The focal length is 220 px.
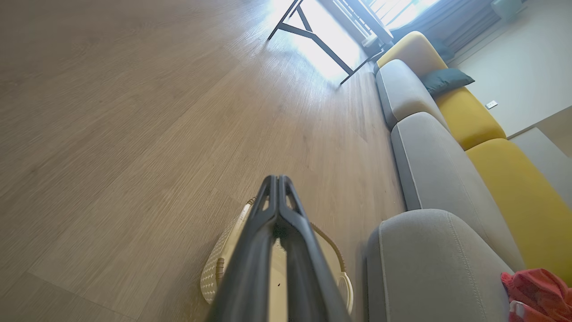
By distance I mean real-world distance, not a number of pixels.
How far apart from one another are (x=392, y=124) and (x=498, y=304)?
1.602 m

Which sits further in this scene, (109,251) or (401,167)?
(401,167)

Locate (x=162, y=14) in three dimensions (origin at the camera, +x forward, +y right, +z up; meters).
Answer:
(0.842, -0.477, 0.551)

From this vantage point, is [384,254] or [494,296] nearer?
[494,296]

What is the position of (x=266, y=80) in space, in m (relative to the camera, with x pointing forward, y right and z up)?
(1.058, -0.084, 0.357)

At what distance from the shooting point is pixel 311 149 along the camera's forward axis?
98.9 centimetres

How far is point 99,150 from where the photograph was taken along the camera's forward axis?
0.472m

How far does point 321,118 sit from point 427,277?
2.784ft

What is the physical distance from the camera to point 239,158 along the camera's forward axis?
2.315 feet

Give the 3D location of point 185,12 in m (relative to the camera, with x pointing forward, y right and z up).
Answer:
(0.937, -0.427, 0.618)

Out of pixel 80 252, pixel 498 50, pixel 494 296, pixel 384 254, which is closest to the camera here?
pixel 80 252

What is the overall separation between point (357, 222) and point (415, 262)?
1.051 feet

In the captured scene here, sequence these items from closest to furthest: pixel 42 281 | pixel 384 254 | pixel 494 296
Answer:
1. pixel 42 281
2. pixel 494 296
3. pixel 384 254

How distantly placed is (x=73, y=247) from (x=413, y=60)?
3.088m

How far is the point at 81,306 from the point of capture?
33.2cm

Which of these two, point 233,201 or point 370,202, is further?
point 370,202

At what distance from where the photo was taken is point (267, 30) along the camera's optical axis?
1384 millimetres

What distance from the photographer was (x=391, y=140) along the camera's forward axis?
5.672ft

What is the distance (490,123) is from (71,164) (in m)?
2.468

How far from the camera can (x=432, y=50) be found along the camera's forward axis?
7.784ft

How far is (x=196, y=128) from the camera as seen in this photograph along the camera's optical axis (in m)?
0.664

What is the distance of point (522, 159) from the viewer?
1.397 m

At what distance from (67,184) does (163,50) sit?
540 millimetres
